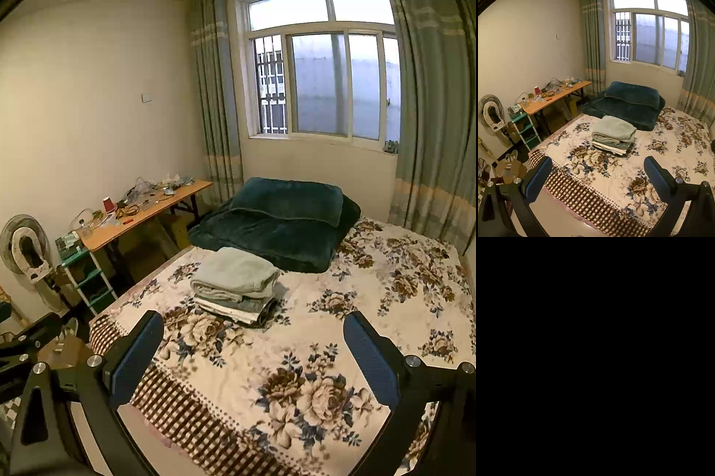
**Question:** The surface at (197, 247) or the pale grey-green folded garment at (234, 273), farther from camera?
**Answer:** The surface at (197, 247).

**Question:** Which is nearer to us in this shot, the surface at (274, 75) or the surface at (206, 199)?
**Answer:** The surface at (274, 75).

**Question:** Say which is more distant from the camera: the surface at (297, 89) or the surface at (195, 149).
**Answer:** The surface at (195, 149).

